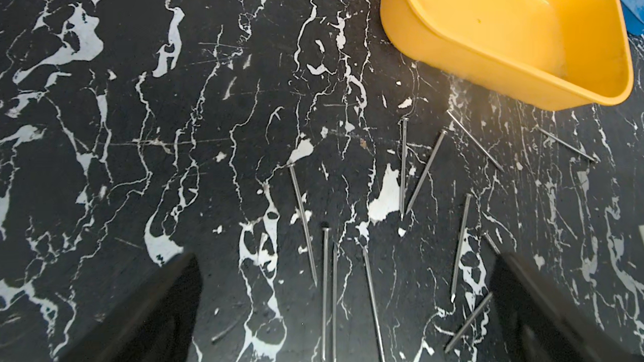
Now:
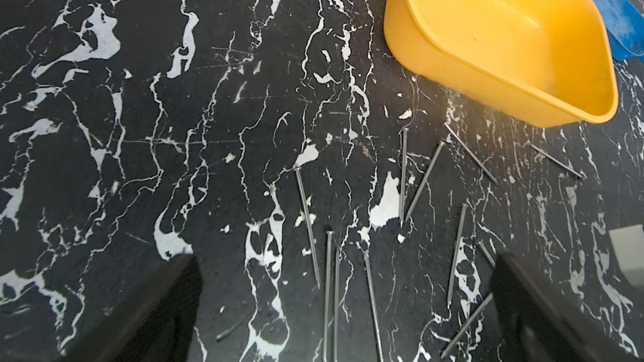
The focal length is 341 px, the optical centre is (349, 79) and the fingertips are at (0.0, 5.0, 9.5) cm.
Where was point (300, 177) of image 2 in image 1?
[294, 173]
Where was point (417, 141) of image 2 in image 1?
[418, 131]
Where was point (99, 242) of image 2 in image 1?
[88, 248]
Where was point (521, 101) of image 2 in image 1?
[528, 84]
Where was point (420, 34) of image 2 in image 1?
[416, 20]
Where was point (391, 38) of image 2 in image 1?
[387, 24]
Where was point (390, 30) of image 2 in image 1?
[386, 15]
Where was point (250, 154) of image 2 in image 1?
[242, 152]
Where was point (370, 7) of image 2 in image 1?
out of view
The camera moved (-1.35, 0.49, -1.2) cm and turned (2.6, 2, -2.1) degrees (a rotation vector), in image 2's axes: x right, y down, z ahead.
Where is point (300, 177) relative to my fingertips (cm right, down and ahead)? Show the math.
Same point in image 1: (294, 173)
Lens distortion: small
With the camera's turn undone = (294, 173) rotated by (-2.6, -2, 2.1) degrees = (277, 188)
Parallax in x = 277 - 300 = -23 px
Pixels from centre = 277 - 349 = -72 px
Depth = (focal length * move right - pixels from centre * move ahead) / parallax = (341 * (-1.35) - (-72) * (-1.2)) / (-23) = (-460.35 - 86.4) / (-23) = -546.75 / (-23) = 23.8 cm
Right of the camera: about -3.4 cm
Down from the camera: about 6.4 cm
Offset = (right, down, depth) - fingertips = (-3.4, 6.4, 23.8) - (0.0, 5.0, 9.5) = (-3.4, 1.4, 14.3) cm
Is that point where the fingertips would close? no
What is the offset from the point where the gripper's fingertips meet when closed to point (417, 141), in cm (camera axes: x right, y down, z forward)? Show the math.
Same point in image 1: (418, 131)
Lens distortion: small
With the camera's turn undone = (418, 131) rotated by (-2.6, -2, 2.1) degrees = (404, 149)
Parallax in x = 404 - 417 = -13 px
Pixels from centre = 404 - 349 = 55 px
Depth = (focal length * move right - pixels from centre * move ahead) / parallax = (341 * (-1.35) - 55 * (-1.2)) / (-13) = (-460.35 - (-66)) / (-13) = -394.35 / (-13) = 30.3 cm
Right of the camera: about 6.1 cm
Down from the camera: about 5.2 cm
Offset = (right, down, depth) - fingertips = (6.1, 5.2, 30.3) - (0.0, 5.0, 9.5) = (6.1, 0.2, 20.8) cm
Is that point where the fingertips would close? no
